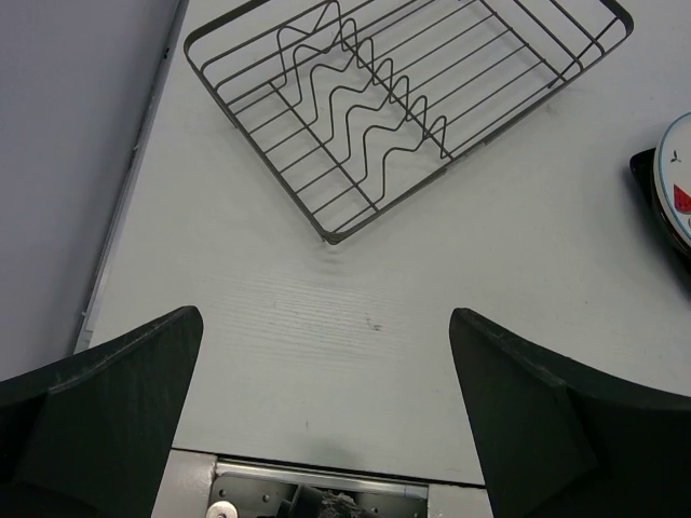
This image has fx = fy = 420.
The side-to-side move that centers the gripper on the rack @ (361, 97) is 27mm to the right.
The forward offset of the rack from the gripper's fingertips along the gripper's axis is 391mm.
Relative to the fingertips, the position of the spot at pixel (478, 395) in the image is lower.
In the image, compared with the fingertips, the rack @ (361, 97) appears higher.
